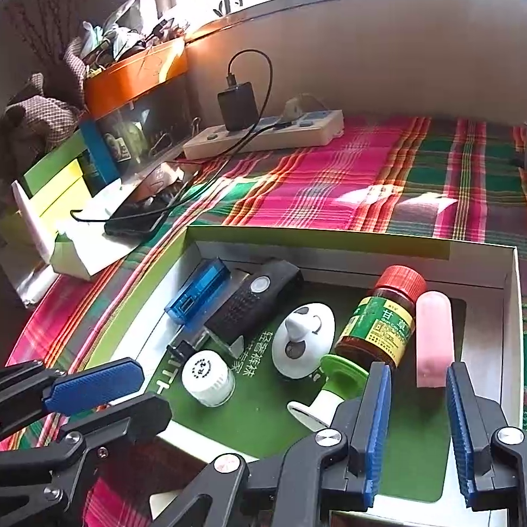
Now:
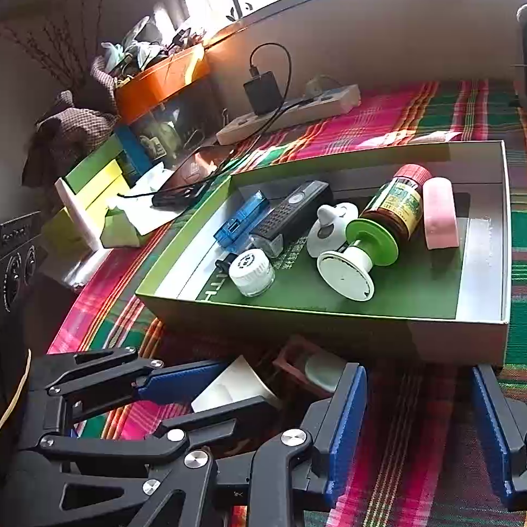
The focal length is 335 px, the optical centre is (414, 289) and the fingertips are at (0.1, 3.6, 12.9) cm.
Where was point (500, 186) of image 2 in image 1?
[502, 295]
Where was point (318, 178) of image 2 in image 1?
[287, 256]
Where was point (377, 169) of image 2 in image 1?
[358, 255]
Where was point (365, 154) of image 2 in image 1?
[345, 234]
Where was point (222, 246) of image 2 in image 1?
[175, 320]
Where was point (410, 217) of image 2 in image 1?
[399, 349]
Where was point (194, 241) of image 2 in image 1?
[145, 307]
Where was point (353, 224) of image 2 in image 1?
[329, 360]
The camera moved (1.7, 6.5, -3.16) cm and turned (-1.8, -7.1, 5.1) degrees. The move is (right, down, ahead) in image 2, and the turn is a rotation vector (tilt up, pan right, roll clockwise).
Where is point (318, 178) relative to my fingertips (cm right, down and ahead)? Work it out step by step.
Same point in image 1: (287, 256)
Lens distortion: too large to triangulate
Depth ≈ 25.4 cm
Right of the camera ≈ -7.8 cm
Down from the camera ≈ -9.0 cm
From the fingertips = (right, down, depth) - fingertips = (-7.8, -9.0, 25.4) - (0.1, 3.6, 12.9) = (-7.9, -12.6, 12.5) cm
Between the fingers? no
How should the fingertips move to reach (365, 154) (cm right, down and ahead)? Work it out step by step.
Same point in image 1: (345, 234)
Lens distortion: too large to triangulate
Depth ≈ 23.3 cm
Right of the camera ≈ -3.6 cm
Down from the camera ≈ -10.0 cm
From the fingertips = (right, down, depth) - fingertips = (-3.6, -10.0, 23.3) - (0.1, 3.6, 12.9) = (-3.7, -13.6, 10.4) cm
Between the fingers? no
